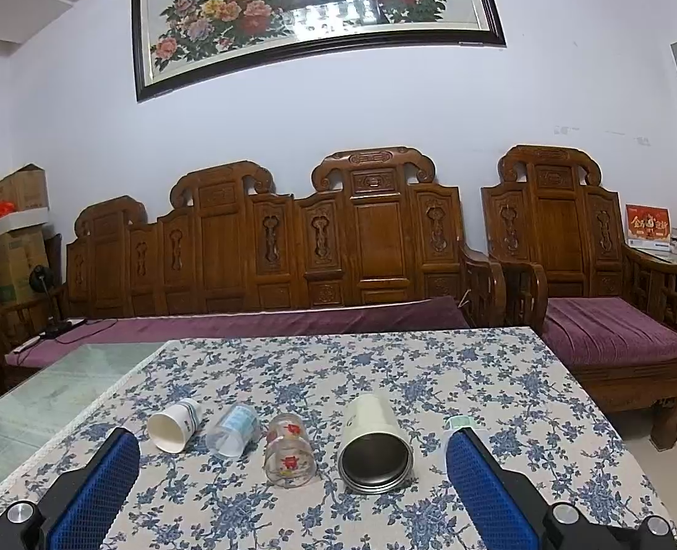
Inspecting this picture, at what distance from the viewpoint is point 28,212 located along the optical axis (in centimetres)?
163.3

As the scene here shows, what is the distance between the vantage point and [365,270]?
1589 mm

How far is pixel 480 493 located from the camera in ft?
0.281

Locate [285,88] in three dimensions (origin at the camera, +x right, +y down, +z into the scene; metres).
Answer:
(-0.217, -0.862, 1.589)

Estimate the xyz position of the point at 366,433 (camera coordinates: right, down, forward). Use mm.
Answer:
(35, 176, 400)

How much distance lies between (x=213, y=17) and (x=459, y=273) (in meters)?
1.695

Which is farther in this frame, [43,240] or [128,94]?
[43,240]

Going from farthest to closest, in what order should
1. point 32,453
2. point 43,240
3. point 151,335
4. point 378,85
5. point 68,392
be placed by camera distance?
point 43,240
point 378,85
point 151,335
point 68,392
point 32,453

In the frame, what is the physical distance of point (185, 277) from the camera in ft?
5.641

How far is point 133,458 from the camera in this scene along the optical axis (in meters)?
0.093

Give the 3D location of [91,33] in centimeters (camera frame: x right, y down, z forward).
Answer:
(-141.0, -156.1, 161.2)

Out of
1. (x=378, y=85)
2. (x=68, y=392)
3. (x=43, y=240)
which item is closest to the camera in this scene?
(x=68, y=392)

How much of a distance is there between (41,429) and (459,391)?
83.5 cm

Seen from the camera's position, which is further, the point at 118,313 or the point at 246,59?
the point at 118,313

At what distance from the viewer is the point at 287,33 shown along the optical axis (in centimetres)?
152.2

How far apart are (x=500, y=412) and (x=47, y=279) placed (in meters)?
2.132

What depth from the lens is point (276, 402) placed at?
0.651m

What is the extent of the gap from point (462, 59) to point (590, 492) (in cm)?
167.6

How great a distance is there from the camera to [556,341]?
977 mm

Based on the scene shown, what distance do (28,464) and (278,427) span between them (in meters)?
0.475

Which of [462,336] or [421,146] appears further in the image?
[421,146]

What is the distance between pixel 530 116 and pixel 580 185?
0.373 meters

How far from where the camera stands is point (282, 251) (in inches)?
64.89
